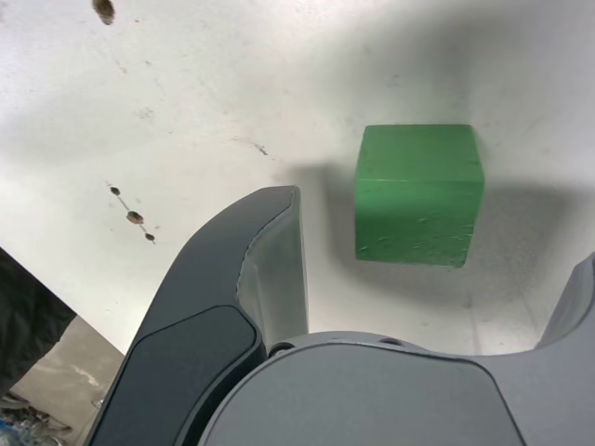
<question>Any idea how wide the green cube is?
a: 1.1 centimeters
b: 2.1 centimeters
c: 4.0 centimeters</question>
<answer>c</answer>
